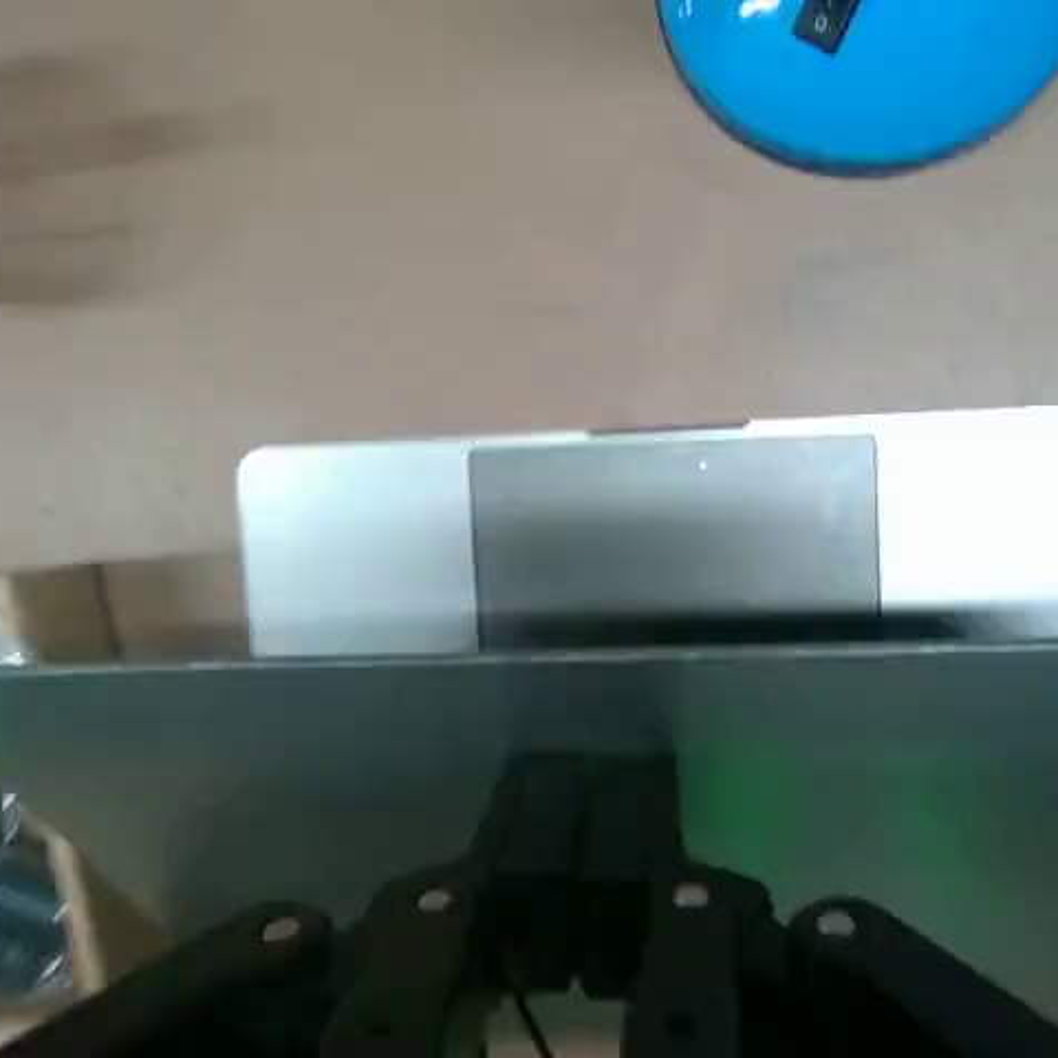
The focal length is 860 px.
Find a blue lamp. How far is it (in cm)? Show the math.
Pixel: (836, 87)
Endpoints: (688, 87), (1043, 87)
Size in the image = 1043 - 688 = 355 px
Actual size ~ 11.0 cm
Depth = focal length * actual size / size in the image = 860 * 11.0 / 355 = 26.6 cm
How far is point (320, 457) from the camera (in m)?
0.30
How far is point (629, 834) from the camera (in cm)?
12.1
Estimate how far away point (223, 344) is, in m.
0.31
